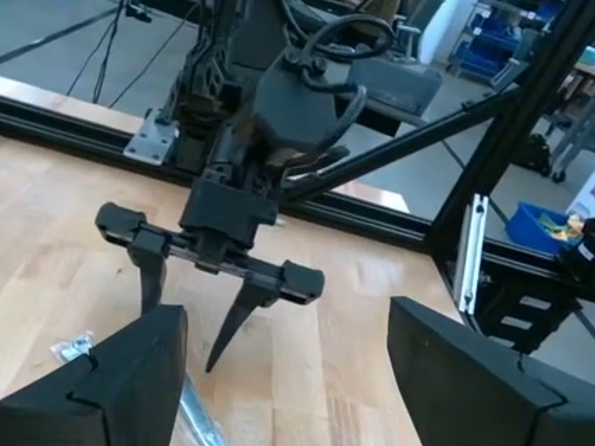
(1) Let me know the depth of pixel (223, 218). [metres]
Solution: Estimated at 0.31 metres.
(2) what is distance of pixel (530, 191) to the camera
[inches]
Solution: Roughly 147 inches from the viewpoint.
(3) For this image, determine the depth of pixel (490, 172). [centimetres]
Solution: Depth: 58 centimetres.
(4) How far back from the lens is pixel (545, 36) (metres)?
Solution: 0.51 metres, roughly.
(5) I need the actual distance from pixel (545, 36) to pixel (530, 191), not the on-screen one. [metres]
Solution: Approximately 3.58 metres.
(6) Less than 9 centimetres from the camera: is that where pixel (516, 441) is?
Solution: yes
